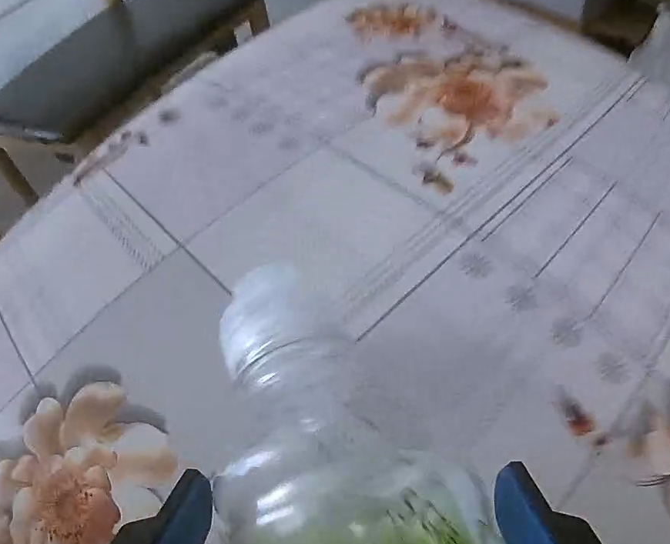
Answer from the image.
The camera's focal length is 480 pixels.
Could you estimate how far the spot at pixel [91, 343] is from the camera (inches)? Answer in a sentence. The spot at pixel [91, 343] is at a depth of 7.8 inches.
Depth of the spot at pixel [417, 121] from the viewer (inches)? Answer in a sentence. The camera is separated from the spot at pixel [417, 121] by 10.7 inches.
How far does the spot at pixel [179, 215] sit from the spot at pixel [313, 194] (inches)? Answer in a sentence. Taking depth into account, the spot at pixel [313, 194] and the spot at pixel [179, 215] are 2.8 inches apart.
What distance is the spot at pixel [160, 128] from the camera at (inches)? Answer in a sentence. Along the camera's viewing axis, the spot at pixel [160, 128] is 11.4 inches out.
Order the spot at pixel [179, 215] and the spot at pixel [338, 121] by distance to the camera: which is closest? Answer in a sentence. Of the spot at pixel [338, 121] and the spot at pixel [179, 215], the one nearer the lens is the spot at pixel [179, 215].
Q: distance between the spot at pixel [417, 121] and the spot at pixel [91, 343] (inches)? Answer in a sentence. The distance from the spot at pixel [417, 121] to the spot at pixel [91, 343] is 8.4 inches.
What is the Euclidean distance between the spot at pixel [338, 121] and the spot at pixel [105, 286] (inches)? Answer in a sentence. Taking depth into account, the spot at pixel [338, 121] and the spot at pixel [105, 286] are 6.3 inches apart.
Along the viewing direction, how far away is the spot at pixel [105, 286] (inches)? Answer in a sentence. In this image, the depth of the spot at pixel [105, 286] is roughly 8.5 inches.
